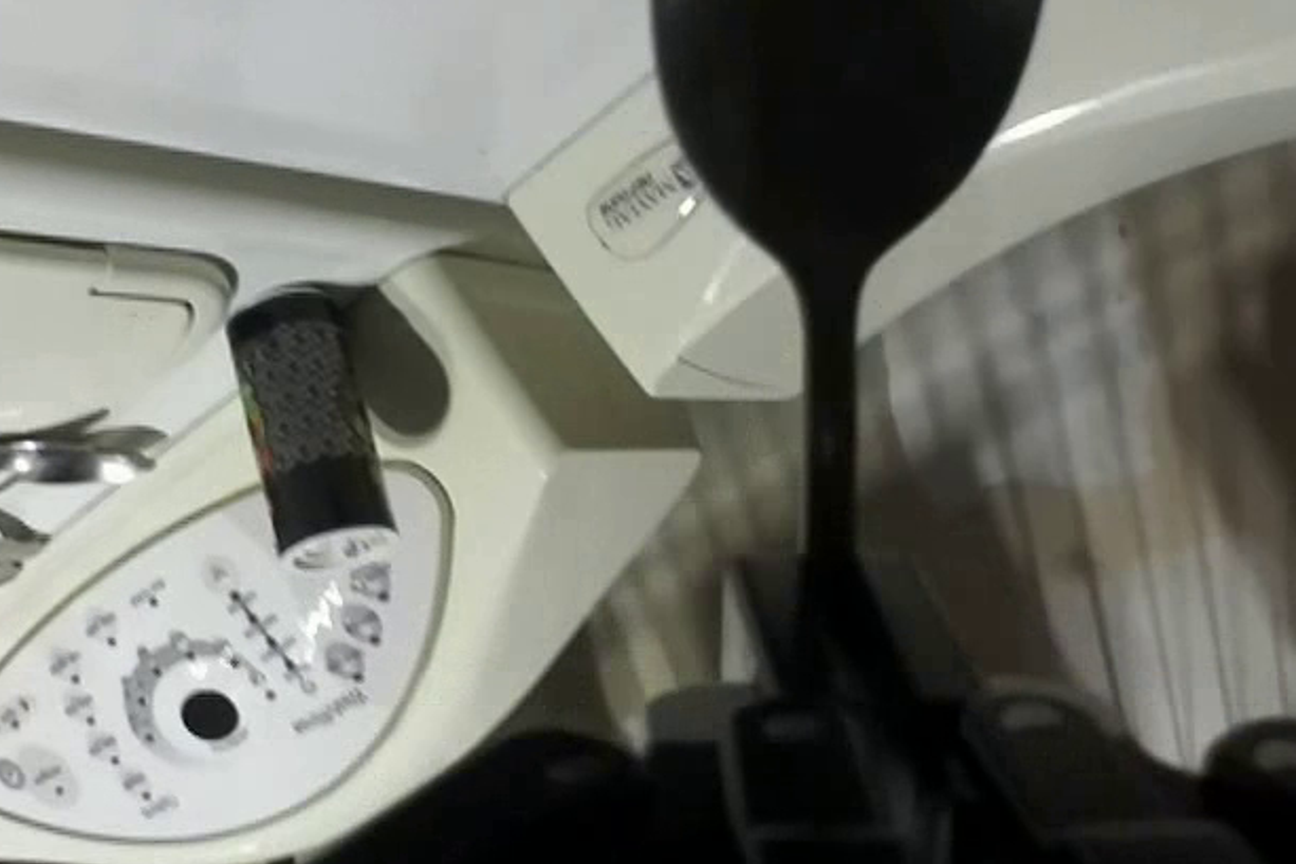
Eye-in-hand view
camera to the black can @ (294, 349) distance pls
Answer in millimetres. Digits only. 530
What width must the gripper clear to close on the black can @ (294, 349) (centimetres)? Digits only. 3.9
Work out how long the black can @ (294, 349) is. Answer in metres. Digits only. 0.097
